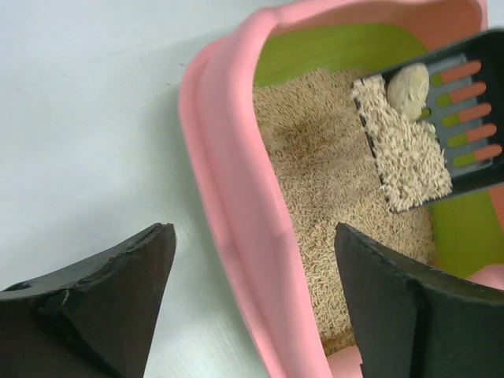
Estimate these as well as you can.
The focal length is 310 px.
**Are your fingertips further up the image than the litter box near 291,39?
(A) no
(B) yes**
(A)

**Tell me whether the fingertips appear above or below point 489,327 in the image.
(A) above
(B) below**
(A)

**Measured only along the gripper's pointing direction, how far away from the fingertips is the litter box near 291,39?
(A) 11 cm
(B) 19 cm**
(B)

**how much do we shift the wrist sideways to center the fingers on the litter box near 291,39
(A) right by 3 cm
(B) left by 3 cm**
(A)

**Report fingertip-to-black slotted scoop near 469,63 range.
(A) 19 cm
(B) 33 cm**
(A)

